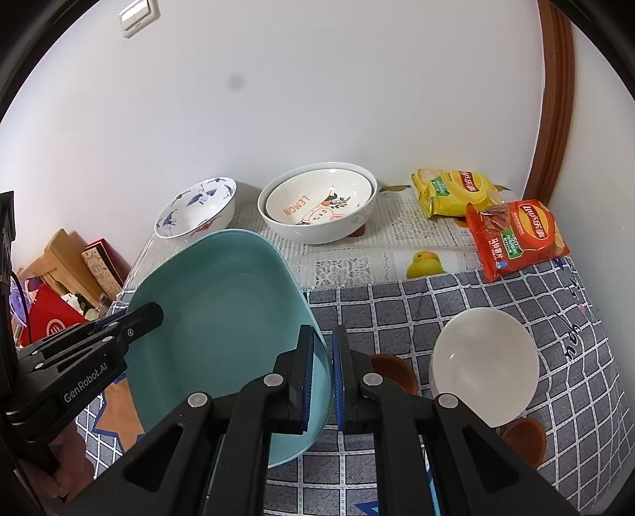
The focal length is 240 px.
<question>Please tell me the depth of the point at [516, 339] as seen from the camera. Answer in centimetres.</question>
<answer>19.0 cm</answer>
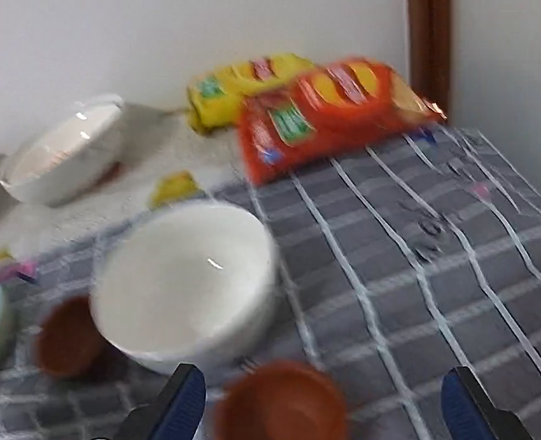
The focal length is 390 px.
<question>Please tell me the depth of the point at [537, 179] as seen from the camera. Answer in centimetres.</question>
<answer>41.3 cm</answer>
